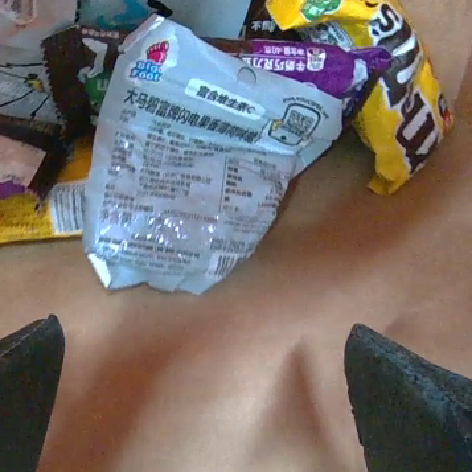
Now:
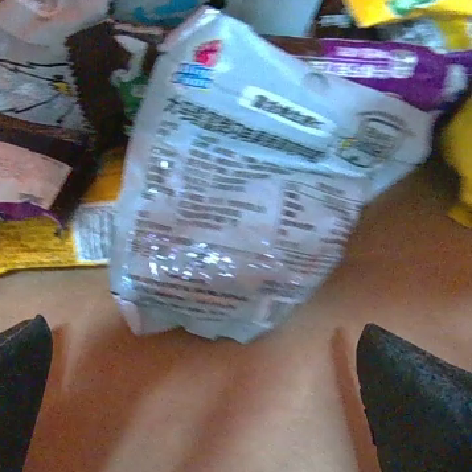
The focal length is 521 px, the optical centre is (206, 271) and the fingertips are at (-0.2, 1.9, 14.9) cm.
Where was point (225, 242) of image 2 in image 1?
[179, 209]
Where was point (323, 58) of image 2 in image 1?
[252, 55]
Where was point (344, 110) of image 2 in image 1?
[272, 97]
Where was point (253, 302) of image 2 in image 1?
[204, 257]
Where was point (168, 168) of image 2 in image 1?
[129, 149]
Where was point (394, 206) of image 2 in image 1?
[322, 182]
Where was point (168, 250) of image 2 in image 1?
[132, 216]
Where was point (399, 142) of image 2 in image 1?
[318, 123]
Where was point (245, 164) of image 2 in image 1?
[193, 145]
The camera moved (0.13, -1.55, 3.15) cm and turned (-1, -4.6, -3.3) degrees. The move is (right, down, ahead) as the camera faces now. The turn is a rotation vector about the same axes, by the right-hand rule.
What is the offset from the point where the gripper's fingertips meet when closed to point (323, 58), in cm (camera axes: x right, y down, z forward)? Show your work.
In image 1: (252, 55)
Lens distortion: small, but there's too little parallax to triangulate reliably
Depth by eye: about 15.1 cm
Right of the camera = (x - centre x) * depth / focal length = (323 - 206) * 15.1 / 521 = 3.4 cm
Down from the camera = (y - centre y) * depth / focal length = (58 - 271) * 15.1 / 521 = -6.2 cm
From the fingertips = (right, down, depth) - fingertips = (3.4, -6.2, 15.1) - (-0.2, 1.9, 14.9) = (3.6, -8.1, 0.2) cm
Would the fingertips close on that exact spot? no
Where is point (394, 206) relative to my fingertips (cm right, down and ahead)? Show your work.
In image 1: (322, 182)
Lens distortion: small
Without the rotation = (322, 182) rotated by (1, 4.6, 3.3) degrees = (373, 179)
Disparity in y = 179 - 206 = -27 px
Pixels from centre = 179 - 271 = -92 px
Depth = (focal length * move down - pixels from centre * move ahead) / disparity = (521 * (-1.55) - (-92) * 3.15) / (-27) = (-807.55 - (-289.8)) / (-27) = -517.75 / (-27) = 19.2 cm
Right of the camera = (x - centre x) * depth / focal length = (394 - 206) * 19.2 / 521 = 6.9 cm
Down from the camera = (y - centre y) * depth / focal length = (206 - 271) * 19.2 / 521 = -2.4 cm
From the fingertips = (right, down, depth) - fingertips = (6.9, -2.4, 19.2) - (-0.2, 1.9, 14.9) = (7.1, -4.3, 4.3) cm
Would the fingertips close on that exact spot? no
